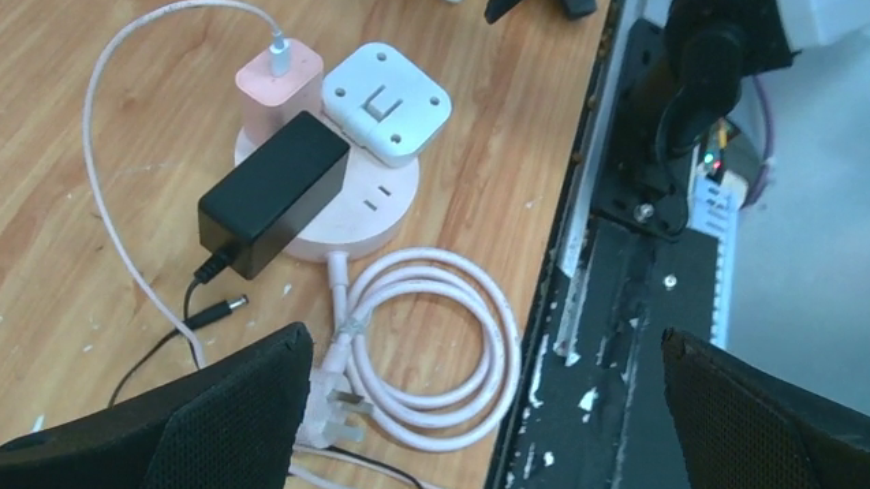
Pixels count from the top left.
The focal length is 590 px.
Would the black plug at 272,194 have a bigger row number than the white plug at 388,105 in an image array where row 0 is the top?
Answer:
yes
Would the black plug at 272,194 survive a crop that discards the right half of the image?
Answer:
yes
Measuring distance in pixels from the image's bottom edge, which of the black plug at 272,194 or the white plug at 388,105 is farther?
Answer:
the white plug
